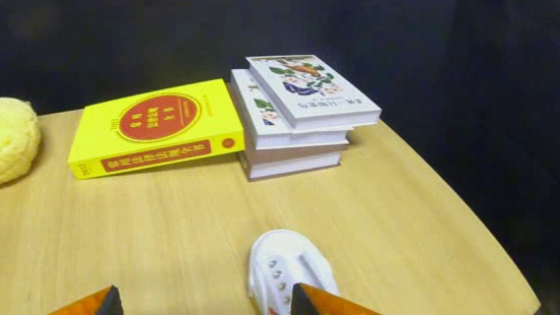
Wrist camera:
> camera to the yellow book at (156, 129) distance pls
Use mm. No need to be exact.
Approx. 471 mm.
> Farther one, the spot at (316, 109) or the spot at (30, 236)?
The spot at (316, 109).
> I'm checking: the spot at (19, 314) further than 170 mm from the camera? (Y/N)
Y.
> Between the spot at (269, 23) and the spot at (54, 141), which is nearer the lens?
The spot at (54, 141).
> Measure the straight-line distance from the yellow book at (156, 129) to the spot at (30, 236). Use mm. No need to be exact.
Approx. 257 mm.
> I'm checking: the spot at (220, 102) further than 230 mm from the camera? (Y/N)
Y.
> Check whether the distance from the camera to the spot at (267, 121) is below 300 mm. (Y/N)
N.
